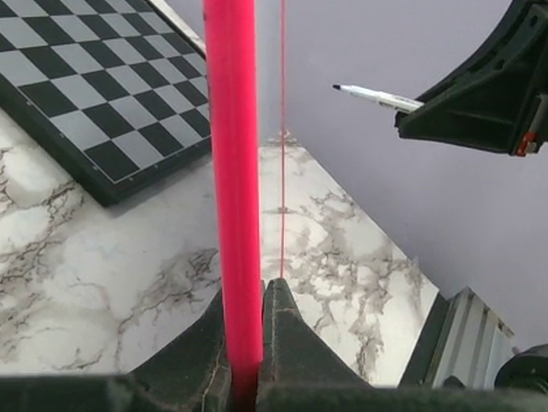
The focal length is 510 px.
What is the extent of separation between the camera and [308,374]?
0.079 m

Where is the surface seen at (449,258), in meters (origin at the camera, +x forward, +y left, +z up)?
(0.717, -0.247, -0.074)

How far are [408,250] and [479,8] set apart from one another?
12.90 inches

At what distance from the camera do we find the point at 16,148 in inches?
15.00

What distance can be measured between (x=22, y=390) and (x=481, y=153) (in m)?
0.698

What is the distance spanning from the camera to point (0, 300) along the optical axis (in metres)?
0.295

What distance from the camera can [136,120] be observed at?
462 millimetres

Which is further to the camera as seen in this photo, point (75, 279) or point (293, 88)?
point (293, 88)

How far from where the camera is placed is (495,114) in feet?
1.199

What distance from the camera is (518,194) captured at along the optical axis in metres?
0.658

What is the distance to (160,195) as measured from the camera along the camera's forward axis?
448mm

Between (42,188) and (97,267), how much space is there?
7.3 cm

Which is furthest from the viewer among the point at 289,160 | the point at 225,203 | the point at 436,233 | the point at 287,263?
the point at 436,233

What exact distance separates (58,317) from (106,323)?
0.031 m

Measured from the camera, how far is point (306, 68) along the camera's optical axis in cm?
73.0

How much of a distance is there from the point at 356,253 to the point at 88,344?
1.193 ft

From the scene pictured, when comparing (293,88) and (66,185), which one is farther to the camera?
(293,88)

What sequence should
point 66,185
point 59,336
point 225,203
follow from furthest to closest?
point 66,185 → point 59,336 → point 225,203

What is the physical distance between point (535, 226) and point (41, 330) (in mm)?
600

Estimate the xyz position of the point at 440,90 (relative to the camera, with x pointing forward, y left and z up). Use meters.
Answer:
(0.379, -0.122, 0.085)

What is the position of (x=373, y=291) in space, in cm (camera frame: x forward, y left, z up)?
(57.0, -11.1, -9.6)

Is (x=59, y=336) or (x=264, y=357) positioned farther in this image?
(x=59, y=336)

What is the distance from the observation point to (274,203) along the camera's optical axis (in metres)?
0.562
